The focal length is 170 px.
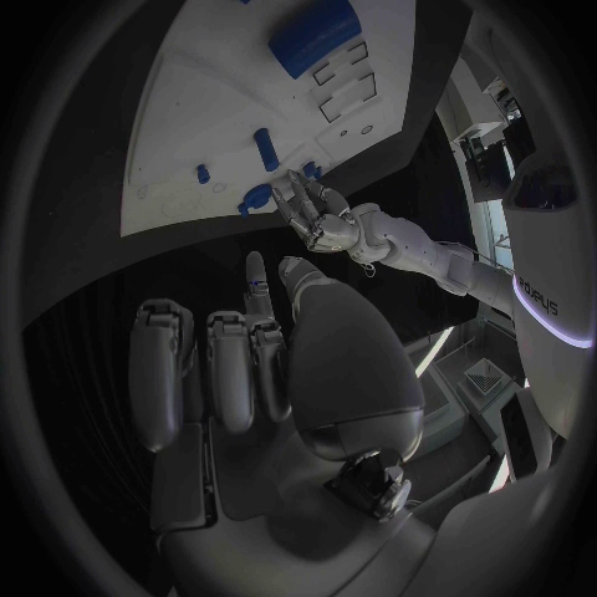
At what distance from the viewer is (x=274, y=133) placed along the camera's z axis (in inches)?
6.56

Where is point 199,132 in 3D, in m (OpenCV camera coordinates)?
(-0.086, -0.117, 0.109)

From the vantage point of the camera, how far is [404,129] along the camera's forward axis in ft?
0.866

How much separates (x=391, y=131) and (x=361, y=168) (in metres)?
0.172

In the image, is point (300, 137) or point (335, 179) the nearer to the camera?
point (300, 137)

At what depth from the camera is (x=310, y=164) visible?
0.275 metres

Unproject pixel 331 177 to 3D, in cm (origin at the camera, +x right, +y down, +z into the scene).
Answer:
(9.6, -25.5, 40.5)

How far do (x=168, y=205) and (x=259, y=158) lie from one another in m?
0.141

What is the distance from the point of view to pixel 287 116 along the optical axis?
0.495 ft

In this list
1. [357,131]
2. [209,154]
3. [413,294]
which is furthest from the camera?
[413,294]

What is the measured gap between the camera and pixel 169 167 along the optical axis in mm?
121

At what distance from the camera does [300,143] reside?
216mm

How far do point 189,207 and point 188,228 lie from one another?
2.96 inches

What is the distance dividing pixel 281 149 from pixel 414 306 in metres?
1.411

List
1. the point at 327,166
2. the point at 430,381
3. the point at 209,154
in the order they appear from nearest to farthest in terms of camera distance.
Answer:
the point at 209,154
the point at 327,166
the point at 430,381

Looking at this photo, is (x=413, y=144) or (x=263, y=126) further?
(x=413, y=144)

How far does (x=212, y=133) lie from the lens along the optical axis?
11.8cm

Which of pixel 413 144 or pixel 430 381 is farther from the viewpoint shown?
pixel 430 381

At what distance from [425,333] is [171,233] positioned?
5.878ft

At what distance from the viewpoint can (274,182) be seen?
30.2 centimetres

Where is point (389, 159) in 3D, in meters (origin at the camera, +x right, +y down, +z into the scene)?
(0.306, -0.355, 0.430)

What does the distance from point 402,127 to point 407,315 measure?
1250 mm

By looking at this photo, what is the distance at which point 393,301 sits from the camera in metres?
1.159
